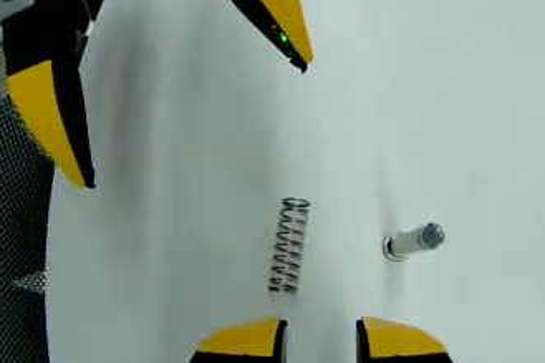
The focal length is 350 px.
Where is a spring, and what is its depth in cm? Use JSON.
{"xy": [285, 277], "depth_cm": 18.0}
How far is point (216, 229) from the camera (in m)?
0.19
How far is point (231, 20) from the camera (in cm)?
23.8
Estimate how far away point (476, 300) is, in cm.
18.3
